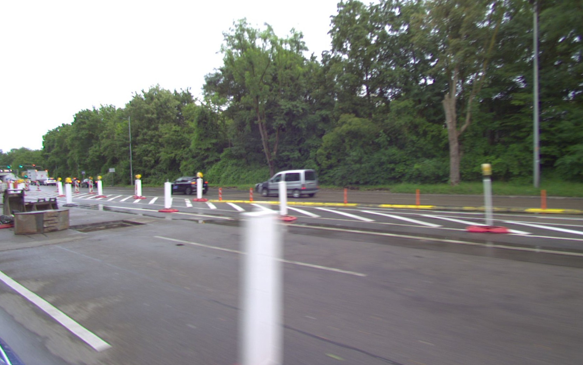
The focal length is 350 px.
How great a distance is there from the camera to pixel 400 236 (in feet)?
27.9

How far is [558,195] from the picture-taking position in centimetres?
1822

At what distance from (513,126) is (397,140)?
8.00 meters

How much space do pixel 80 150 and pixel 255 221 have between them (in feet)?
246

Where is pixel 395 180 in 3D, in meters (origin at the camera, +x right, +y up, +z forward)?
(7.58, 0.18, 26.00)

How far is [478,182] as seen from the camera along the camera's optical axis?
2246cm

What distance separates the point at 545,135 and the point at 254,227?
19675 millimetres

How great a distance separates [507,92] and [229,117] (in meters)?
26.8

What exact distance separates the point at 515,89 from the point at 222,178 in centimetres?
2693

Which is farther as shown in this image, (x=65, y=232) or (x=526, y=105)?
(x=526, y=105)

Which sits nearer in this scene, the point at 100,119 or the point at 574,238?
the point at 574,238

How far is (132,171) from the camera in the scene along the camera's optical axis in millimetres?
52190

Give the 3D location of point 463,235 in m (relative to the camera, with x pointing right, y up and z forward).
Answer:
(4.06, -1.21, 8.47)

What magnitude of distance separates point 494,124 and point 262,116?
738 inches

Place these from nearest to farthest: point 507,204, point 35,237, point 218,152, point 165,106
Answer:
point 35,237 < point 507,204 < point 218,152 < point 165,106

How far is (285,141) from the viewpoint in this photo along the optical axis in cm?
3109

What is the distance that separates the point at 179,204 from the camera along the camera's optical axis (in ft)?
61.1

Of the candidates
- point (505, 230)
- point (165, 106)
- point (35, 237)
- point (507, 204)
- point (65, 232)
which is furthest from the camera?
point (165, 106)

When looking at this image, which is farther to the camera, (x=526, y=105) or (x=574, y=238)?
(x=526, y=105)

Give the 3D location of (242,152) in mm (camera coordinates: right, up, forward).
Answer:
(-4907, 2958, 34972)

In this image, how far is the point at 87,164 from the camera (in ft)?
224

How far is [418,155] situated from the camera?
81.3 feet

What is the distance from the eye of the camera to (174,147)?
4578 cm
